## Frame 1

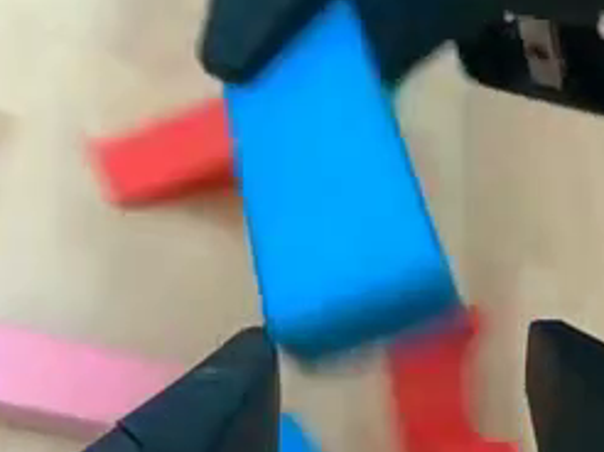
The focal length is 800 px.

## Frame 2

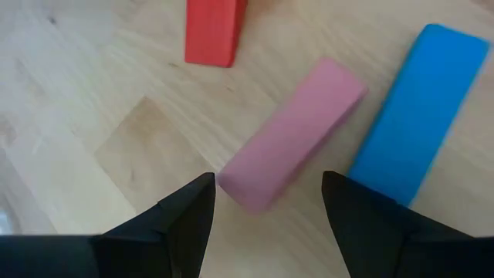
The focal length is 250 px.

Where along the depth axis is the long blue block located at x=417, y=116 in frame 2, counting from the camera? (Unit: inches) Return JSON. {"value_in": 3.9}
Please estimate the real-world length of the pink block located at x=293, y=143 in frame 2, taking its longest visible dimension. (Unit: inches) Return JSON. {"value_in": 3.1}
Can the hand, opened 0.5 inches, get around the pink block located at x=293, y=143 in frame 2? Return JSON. {"value": false}
